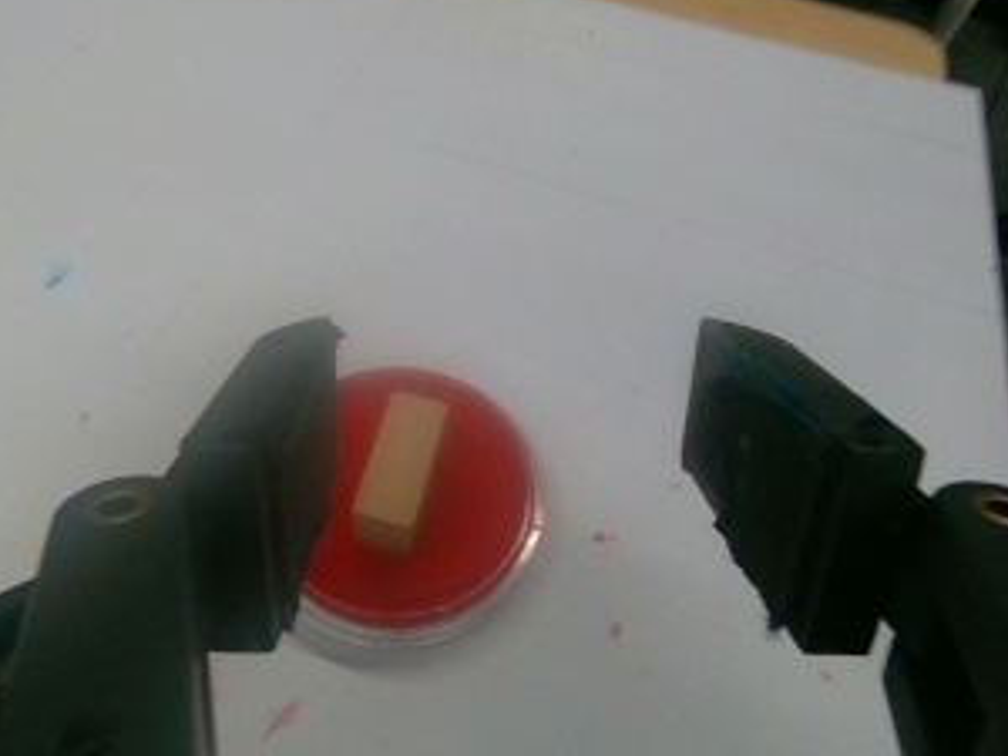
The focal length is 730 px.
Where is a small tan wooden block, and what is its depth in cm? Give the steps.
Position in the image: (391, 502)
Edges: (379, 544), (416, 397)
Apparent span = √((416 - 379)² + (544 - 397)²) = 152 px
True span ≈ 3.8 cm
Distance from the camera = focal length × true span / apparent span = 730 × 3.8 / 152 = 18.2 cm
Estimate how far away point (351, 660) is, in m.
0.189
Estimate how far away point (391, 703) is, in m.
0.183
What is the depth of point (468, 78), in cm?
33.7
